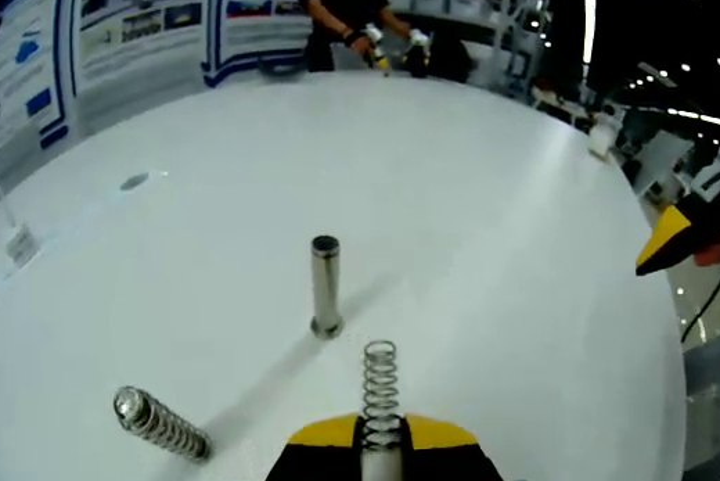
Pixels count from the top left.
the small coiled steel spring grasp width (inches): 0.7
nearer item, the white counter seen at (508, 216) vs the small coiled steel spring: small coiled steel spring
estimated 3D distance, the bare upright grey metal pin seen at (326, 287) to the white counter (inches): 8.6
